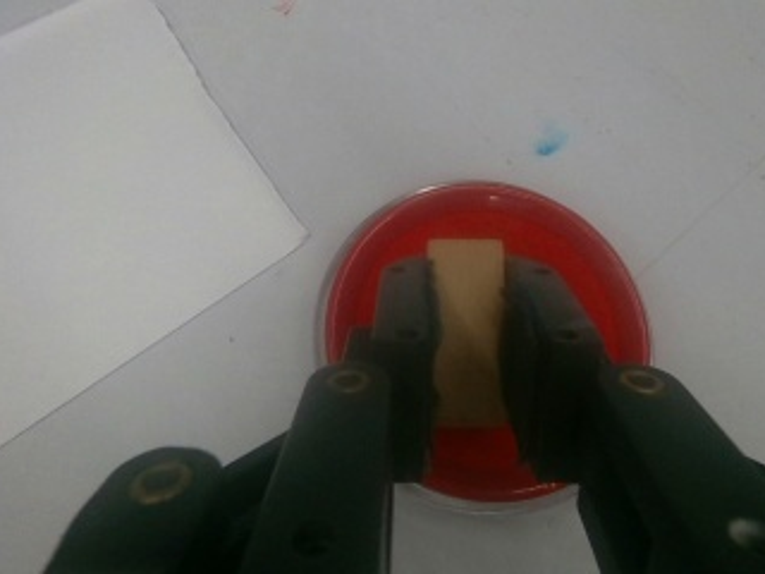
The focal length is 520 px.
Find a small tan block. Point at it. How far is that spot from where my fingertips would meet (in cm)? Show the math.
Where the fingertips would meet: at (463, 317), depth ≈ 11.2 cm
Small tan block: at (467, 324), depth ≈ 10.1 cm
Ahead = object depth − fingertip depth = 10.1 − 11.2 = -1.1 cm
Right of the fingertips ≈ 0.0 cm
Down from the fingertips ≈ 0.1 cm
Distance = √(ahead² + right² + down²) = √((-1.1)² + 0.0² + 0.1²) = 1.1 cm
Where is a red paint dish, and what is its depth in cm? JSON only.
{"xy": [586, 269], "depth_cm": 12.9}
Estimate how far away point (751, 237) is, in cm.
15.3
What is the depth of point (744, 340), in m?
0.141
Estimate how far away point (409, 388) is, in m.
0.079
